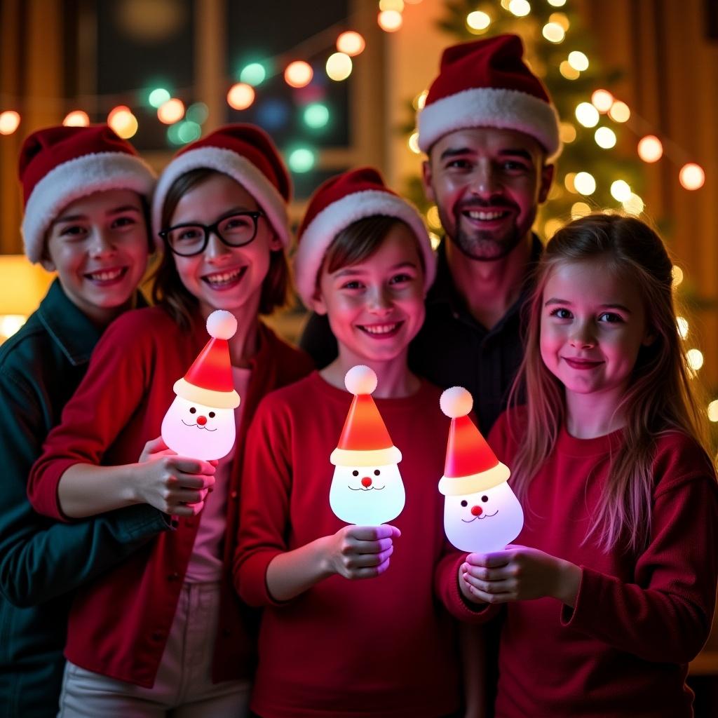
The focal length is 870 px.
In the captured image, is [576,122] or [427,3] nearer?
[576,122]

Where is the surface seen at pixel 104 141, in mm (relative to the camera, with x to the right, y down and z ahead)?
(-647, -551, 2217)

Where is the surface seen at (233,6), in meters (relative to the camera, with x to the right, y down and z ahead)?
(-0.77, -2.14, 5.31)

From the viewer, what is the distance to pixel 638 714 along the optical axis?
165cm

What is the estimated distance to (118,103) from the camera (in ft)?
16.9

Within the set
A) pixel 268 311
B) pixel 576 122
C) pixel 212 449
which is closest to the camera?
pixel 212 449

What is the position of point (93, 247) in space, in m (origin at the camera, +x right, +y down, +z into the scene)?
(-0.64, -0.27, 2.12)

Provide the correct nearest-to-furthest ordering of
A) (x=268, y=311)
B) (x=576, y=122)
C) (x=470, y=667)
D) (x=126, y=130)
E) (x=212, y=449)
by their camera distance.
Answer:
1. (x=212, y=449)
2. (x=470, y=667)
3. (x=268, y=311)
4. (x=576, y=122)
5. (x=126, y=130)

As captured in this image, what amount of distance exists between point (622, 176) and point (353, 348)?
219 centimetres

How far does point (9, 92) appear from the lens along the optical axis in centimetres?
500

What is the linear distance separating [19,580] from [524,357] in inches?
48.1

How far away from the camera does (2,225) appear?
16.1 feet

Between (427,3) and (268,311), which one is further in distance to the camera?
(427,3)

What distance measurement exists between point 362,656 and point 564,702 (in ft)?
1.34

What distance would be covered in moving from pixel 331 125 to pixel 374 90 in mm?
344

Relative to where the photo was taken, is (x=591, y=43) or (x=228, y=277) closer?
(x=228, y=277)

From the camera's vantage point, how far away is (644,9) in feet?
15.9

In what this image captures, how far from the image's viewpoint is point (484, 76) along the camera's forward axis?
7.89 feet

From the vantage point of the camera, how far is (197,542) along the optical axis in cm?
196

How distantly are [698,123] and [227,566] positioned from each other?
4095mm

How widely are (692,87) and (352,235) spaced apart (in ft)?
11.9

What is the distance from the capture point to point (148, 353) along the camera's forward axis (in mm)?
1965

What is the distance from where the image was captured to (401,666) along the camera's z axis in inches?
71.2
